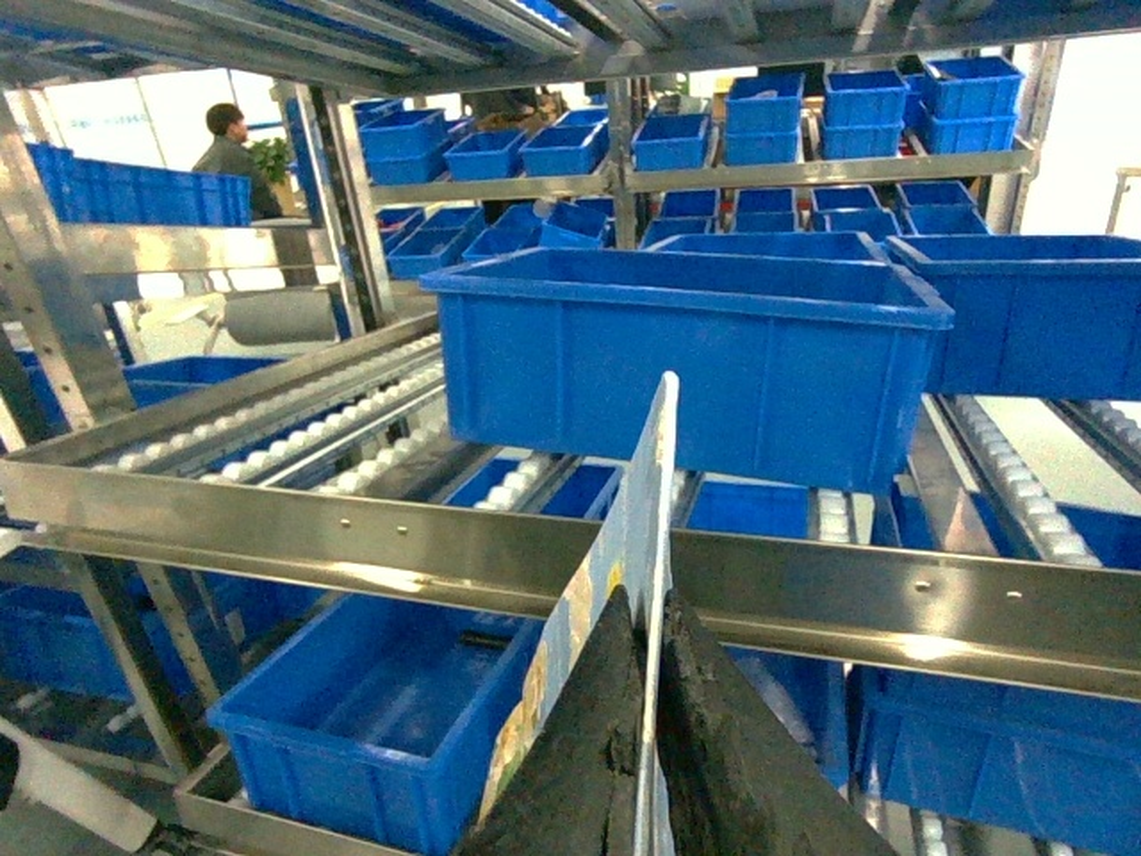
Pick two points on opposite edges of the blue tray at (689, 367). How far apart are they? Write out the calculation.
Actual span ≈ 43.9 cm
Edge pixels: (444, 354), (924, 381)
Span in pixels = √((924 - 444)² + (381 - 354)²) = 481 px
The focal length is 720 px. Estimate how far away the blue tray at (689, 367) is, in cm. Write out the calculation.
Depth = focal length × actual span / span in pixels = 720 × 43.9 / 481 = 65.7 cm
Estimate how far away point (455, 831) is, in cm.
92.9
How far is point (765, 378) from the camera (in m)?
0.611
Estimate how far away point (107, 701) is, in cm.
136.1
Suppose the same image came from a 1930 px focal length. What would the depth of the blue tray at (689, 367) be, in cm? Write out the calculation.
Depth = focal length × actual span / span in pixels = 1930 × 43.9 / 481 = 176.1 cm
